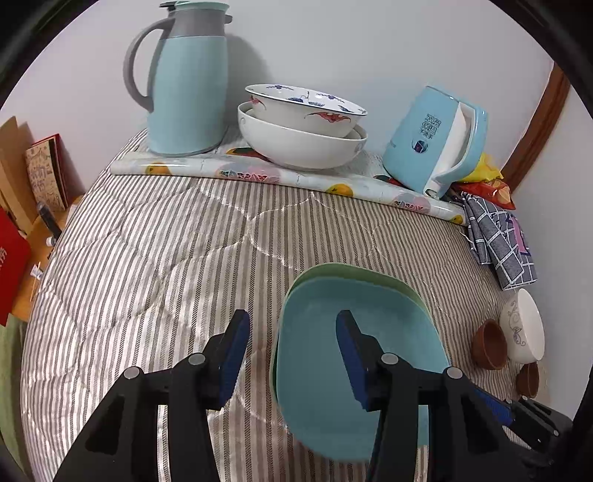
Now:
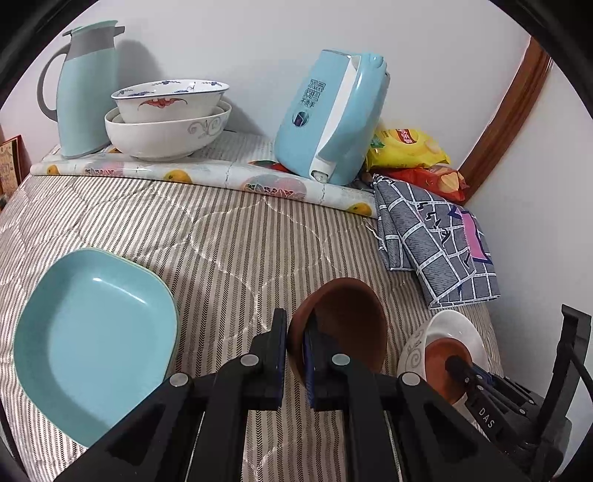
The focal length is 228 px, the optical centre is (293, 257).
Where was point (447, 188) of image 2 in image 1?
[503, 199]
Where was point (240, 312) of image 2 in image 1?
[429, 301]
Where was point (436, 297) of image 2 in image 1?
[511, 281]
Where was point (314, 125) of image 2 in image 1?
[431, 153]
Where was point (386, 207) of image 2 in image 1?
[475, 218]
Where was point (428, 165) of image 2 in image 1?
[488, 180]
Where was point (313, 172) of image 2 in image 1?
[428, 191]
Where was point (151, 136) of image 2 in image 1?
[324, 149]
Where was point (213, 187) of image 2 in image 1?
[368, 202]
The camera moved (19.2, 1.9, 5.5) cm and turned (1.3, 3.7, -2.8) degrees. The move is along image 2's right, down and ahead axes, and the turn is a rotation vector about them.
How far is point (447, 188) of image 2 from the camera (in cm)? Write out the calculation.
Same point in image 1: (503, 199)
Lens distortion: too large to triangulate
Depth ~ 30.7 cm
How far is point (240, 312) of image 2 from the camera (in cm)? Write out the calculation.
Same point in image 1: (429, 301)
Lens distortion: too large to triangulate
Depth ~ 19.1 cm
